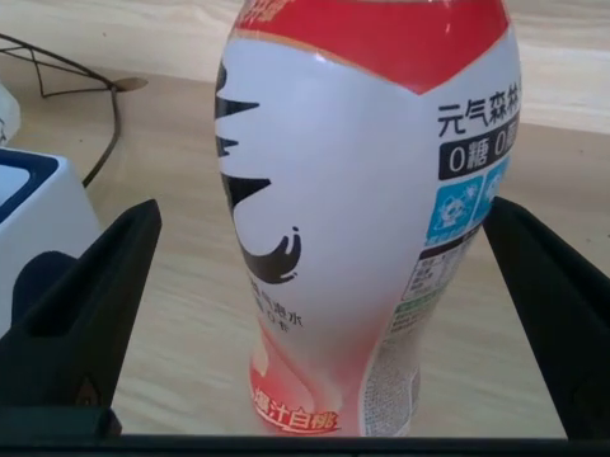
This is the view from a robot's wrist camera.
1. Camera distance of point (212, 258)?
10.5 in
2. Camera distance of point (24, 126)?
16.3 in
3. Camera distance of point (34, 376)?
2.6 in
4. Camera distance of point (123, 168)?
13.9 in
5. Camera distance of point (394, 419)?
5.4 in
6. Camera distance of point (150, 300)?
9.5 in
